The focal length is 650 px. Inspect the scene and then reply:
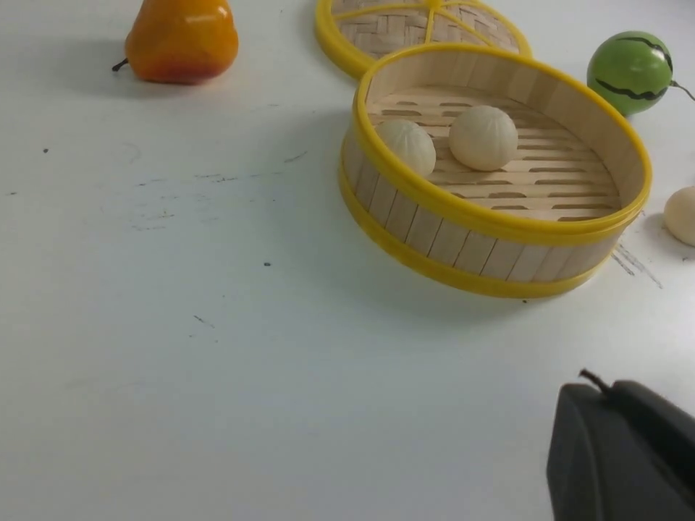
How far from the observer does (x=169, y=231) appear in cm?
42.7

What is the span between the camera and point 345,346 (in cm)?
39.0

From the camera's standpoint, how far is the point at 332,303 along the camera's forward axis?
0.41m

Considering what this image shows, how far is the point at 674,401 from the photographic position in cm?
41.3

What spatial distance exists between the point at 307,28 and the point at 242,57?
9.4cm

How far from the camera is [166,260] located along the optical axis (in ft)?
1.35

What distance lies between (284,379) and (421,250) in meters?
0.13

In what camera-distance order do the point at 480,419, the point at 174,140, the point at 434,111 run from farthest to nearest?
the point at 434,111
the point at 174,140
the point at 480,419

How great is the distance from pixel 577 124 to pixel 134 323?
38.8 cm

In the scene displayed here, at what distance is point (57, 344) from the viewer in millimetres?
354

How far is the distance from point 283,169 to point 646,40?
36.5cm

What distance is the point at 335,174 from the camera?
1.647ft

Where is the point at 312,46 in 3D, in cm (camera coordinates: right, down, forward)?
(-3.3, -20.4, 62.7)

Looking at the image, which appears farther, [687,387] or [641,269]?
[641,269]

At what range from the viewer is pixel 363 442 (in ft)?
1.14

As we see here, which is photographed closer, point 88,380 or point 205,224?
point 88,380

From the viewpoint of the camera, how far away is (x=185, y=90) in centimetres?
53.8

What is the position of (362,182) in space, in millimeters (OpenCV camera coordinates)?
(10, -54, 453)

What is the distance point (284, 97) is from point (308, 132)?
0.05m

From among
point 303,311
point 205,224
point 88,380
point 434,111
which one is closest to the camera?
point 88,380

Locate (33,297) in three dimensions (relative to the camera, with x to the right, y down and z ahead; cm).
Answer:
(-17.8, 2.1, 37.2)

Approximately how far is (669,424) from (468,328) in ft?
1.06

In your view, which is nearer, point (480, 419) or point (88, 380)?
point (88, 380)
